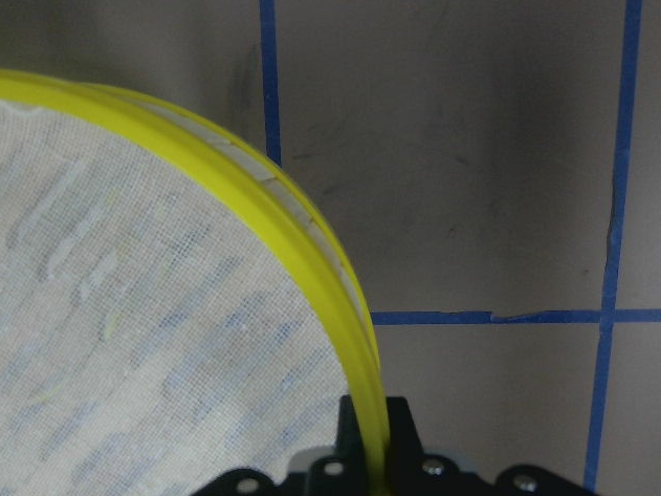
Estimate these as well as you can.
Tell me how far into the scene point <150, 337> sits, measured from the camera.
About 17.7 centimetres.
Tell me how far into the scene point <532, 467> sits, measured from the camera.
About 10.7 centimetres.
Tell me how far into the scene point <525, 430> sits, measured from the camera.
About 37.1 centimetres.
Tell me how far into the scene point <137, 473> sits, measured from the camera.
About 18.4 centimetres.
